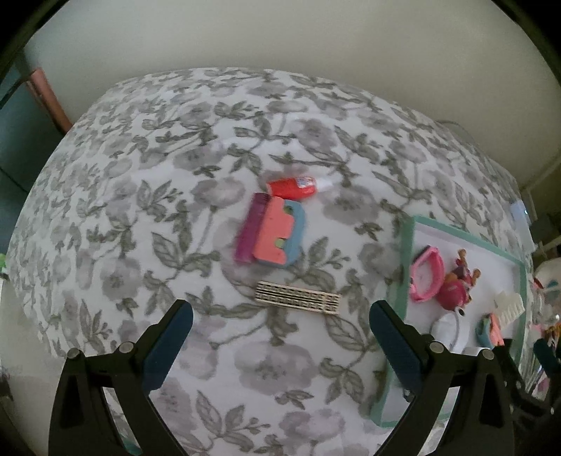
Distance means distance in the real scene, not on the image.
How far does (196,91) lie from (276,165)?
0.930 feet

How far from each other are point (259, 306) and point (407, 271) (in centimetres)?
15.6

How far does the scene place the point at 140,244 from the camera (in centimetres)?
22.9

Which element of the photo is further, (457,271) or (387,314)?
(457,271)

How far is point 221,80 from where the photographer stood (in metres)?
0.359

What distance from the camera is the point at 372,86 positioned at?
349mm

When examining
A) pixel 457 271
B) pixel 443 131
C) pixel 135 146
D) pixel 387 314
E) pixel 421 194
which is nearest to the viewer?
pixel 387 314

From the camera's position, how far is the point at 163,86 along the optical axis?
36.8cm

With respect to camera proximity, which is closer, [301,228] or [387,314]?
[387,314]

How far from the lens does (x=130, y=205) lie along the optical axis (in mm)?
248

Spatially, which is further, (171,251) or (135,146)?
(135,146)

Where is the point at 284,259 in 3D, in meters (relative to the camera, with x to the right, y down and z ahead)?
(0.005, 0.018, 0.204)

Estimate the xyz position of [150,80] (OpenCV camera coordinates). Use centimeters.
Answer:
(-36.0, -44.6, 39.3)

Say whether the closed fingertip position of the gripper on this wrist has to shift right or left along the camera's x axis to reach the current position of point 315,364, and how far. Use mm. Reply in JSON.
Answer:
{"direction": "right", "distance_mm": 36}

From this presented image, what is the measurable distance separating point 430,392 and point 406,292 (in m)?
0.164

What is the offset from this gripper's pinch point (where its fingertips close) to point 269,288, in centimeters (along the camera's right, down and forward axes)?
(-0.9, 1.0, 6.9)

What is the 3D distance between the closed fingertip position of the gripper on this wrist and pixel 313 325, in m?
0.093

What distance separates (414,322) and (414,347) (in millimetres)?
171

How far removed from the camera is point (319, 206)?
9.67 inches

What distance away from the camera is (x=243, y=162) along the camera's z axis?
0.882ft

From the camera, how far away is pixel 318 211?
0.244 meters

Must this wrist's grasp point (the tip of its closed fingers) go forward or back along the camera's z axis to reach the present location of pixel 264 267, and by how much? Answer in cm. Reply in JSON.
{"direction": "forward", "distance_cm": 9.1}

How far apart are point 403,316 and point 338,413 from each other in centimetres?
12.2

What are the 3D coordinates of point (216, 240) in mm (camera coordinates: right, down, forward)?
(-69, 0, 231)

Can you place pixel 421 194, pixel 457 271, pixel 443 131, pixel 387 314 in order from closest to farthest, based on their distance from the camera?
pixel 387 314 < pixel 457 271 < pixel 421 194 < pixel 443 131

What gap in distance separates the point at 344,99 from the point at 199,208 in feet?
1.057

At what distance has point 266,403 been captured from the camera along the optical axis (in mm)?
171
